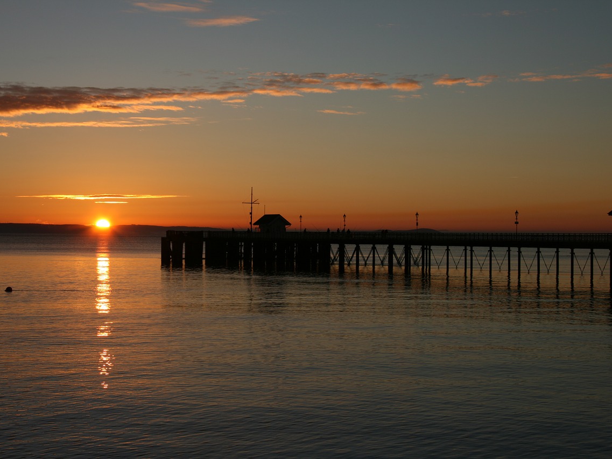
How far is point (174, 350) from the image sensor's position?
100 ft

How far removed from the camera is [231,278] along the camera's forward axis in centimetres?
7453

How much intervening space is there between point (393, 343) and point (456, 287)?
3400cm

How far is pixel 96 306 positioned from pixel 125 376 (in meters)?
25.3

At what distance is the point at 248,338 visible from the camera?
34.1 metres

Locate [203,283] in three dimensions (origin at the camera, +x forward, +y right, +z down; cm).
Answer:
(6775, -1009, 537)

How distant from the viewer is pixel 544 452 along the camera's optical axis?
17.5 metres

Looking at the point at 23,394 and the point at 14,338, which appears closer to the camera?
the point at 23,394

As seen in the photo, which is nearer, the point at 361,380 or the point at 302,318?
the point at 361,380

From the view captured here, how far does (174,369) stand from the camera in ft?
86.0

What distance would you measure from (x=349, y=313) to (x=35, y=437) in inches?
1087

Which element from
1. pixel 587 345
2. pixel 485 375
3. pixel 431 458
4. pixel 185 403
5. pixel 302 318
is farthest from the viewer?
pixel 302 318

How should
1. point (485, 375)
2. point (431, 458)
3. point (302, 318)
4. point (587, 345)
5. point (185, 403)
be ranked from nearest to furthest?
point (431, 458) → point (185, 403) → point (485, 375) → point (587, 345) → point (302, 318)

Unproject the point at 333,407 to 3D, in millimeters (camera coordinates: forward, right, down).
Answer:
(21278, 865, 5511)

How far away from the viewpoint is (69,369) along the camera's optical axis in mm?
26072

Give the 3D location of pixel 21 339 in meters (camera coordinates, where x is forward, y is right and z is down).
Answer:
(33.35, -13.88, 5.36)

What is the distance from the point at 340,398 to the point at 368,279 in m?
52.0

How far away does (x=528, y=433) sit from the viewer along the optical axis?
19002 mm

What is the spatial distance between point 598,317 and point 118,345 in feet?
95.6

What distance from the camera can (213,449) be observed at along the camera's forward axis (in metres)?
17.6

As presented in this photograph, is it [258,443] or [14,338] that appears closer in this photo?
[258,443]

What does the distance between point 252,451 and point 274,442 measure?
2.98 feet

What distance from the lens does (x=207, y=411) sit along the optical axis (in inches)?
815
